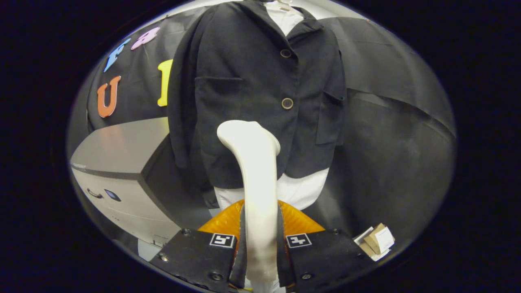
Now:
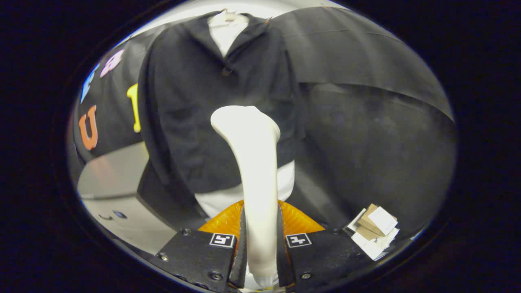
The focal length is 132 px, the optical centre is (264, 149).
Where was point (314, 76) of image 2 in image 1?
[357, 84]
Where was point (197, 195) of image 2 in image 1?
[216, 188]
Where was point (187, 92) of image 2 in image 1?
[236, 65]
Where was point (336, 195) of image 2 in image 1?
[350, 210]
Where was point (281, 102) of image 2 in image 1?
[332, 102]
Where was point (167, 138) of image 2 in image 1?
[198, 113]
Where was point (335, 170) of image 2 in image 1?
[357, 184]
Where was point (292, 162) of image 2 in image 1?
[326, 170]
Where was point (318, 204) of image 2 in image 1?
[328, 215]
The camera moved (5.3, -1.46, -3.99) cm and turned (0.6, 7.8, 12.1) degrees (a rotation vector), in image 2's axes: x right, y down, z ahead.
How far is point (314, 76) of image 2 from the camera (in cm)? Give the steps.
Match in image 1: (357, 84)
Lens distortion: too large to triangulate
Depth ~ 49.5 cm
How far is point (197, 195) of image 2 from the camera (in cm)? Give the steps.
Match in image 1: (216, 188)
Lens distortion: too large to triangulate
Depth ~ 28.9 cm
